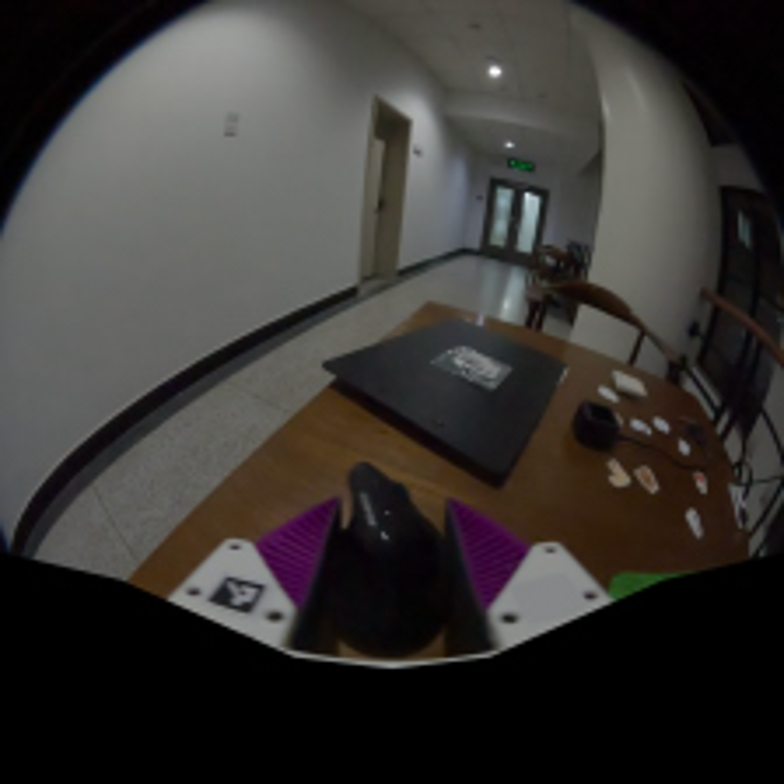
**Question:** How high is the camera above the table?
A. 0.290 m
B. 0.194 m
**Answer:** B. 0.194 m

